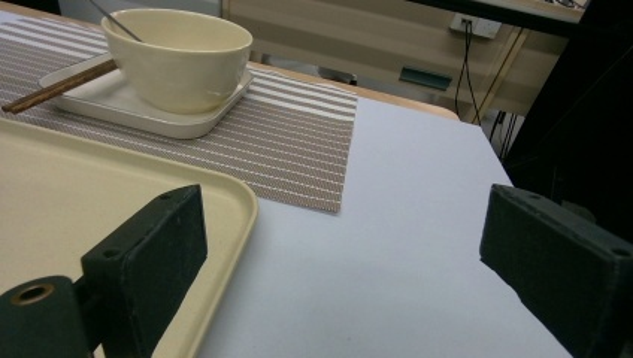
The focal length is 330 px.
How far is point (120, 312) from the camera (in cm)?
6.2
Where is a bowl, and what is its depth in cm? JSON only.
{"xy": [182, 67], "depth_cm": 24.5}
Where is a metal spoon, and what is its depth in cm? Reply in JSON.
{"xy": [124, 27], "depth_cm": 27.8}
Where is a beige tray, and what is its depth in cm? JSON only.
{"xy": [78, 182], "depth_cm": 20.1}
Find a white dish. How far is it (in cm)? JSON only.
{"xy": [112, 106], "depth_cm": 27.8}
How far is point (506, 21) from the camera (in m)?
0.930
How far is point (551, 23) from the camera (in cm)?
90.9
